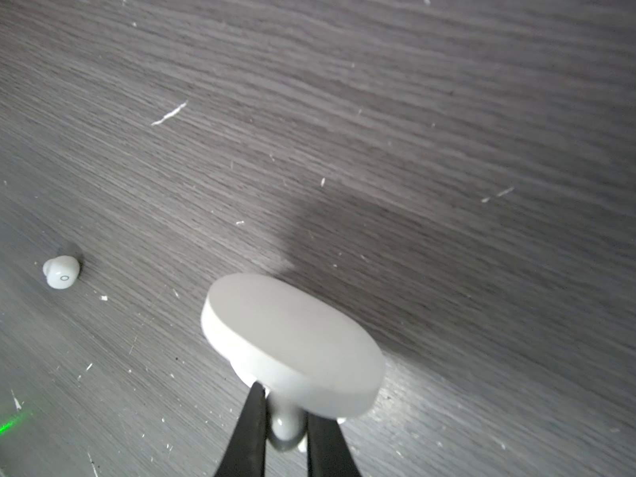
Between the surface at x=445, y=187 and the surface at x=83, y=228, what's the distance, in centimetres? 19.8 centimetres
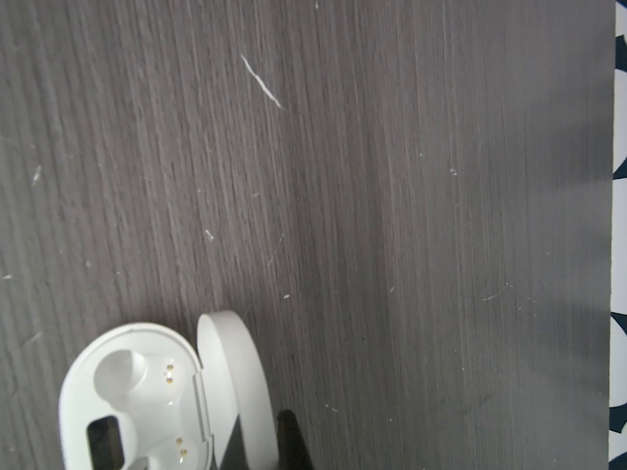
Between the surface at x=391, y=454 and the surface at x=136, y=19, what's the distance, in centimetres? 22.3 centimetres
